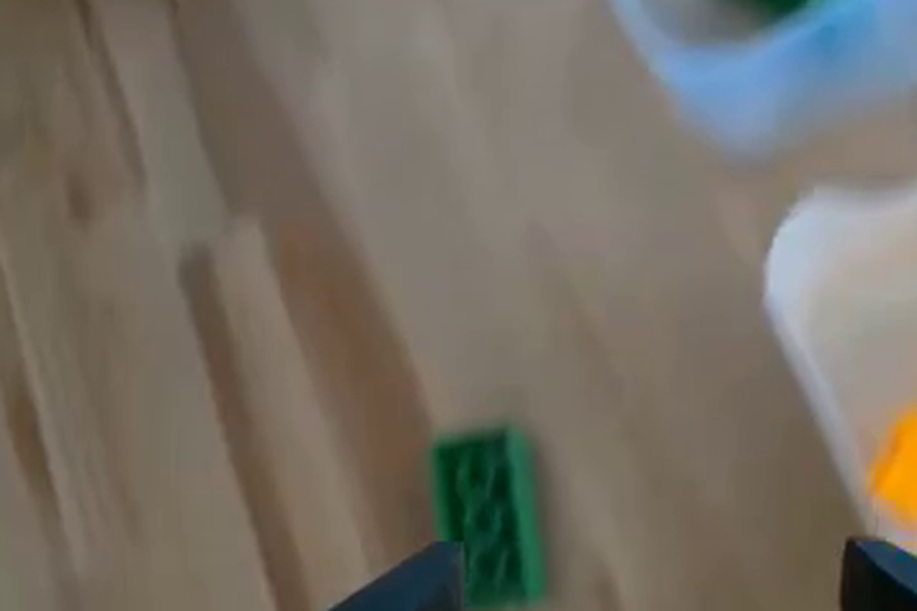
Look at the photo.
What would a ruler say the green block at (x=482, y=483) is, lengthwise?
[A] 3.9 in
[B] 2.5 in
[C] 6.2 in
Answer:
[B]
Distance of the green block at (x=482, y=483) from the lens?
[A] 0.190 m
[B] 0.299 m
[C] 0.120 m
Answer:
[B]
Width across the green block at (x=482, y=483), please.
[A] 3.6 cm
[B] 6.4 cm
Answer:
[A]
